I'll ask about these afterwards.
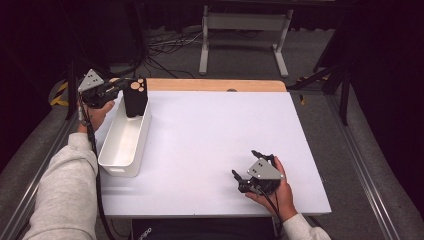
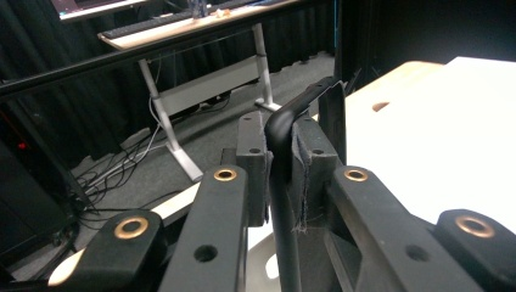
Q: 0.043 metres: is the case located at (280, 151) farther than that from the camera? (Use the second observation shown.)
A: Yes
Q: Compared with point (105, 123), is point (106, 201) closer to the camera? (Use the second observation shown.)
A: Yes
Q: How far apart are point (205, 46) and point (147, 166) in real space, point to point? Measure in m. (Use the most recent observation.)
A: 0.97 metres
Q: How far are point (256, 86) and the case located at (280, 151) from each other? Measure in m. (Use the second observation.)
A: 2.32 metres
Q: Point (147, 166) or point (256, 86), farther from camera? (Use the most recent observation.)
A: Point (256, 86)
